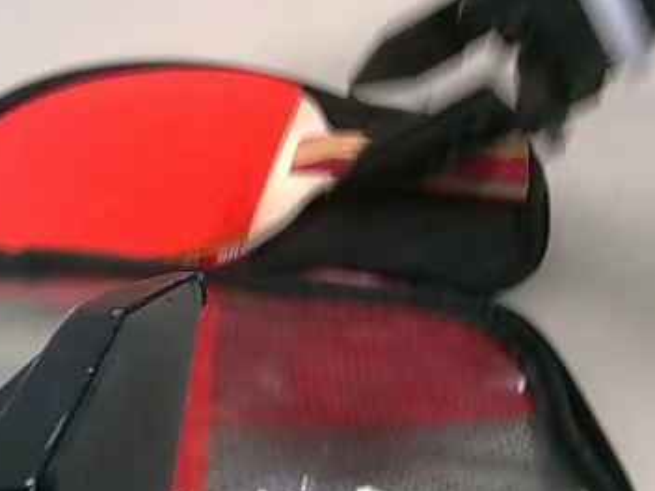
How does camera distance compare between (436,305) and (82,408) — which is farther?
(436,305)

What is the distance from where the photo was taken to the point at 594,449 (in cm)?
21.8

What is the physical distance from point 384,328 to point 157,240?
0.366 ft

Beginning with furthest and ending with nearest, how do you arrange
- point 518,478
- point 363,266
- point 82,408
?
point 363,266, point 518,478, point 82,408

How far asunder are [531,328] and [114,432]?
203 millimetres

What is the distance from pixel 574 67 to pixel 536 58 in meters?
0.014

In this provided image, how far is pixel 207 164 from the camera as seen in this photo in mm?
358

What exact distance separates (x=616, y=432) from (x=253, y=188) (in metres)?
0.188

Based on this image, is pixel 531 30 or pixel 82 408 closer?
pixel 82 408

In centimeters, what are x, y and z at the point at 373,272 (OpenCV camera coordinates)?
(1.8, 1.1, 28.7)

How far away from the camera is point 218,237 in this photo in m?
0.316

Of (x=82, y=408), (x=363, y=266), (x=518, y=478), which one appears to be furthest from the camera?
(x=363, y=266)

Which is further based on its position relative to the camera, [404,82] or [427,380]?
[404,82]

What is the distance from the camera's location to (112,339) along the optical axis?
2.97 inches

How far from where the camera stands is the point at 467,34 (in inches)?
11.61

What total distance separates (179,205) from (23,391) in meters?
0.271

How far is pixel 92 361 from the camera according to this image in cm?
7.2

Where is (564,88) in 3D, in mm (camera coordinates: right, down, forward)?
(85, -56, 257)

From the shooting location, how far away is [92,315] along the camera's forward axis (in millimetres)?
80

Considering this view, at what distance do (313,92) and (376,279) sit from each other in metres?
0.148

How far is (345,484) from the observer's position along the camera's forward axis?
0.732ft

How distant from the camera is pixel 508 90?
27.5 centimetres

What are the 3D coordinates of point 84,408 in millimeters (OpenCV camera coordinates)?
(-21, 15, 67)
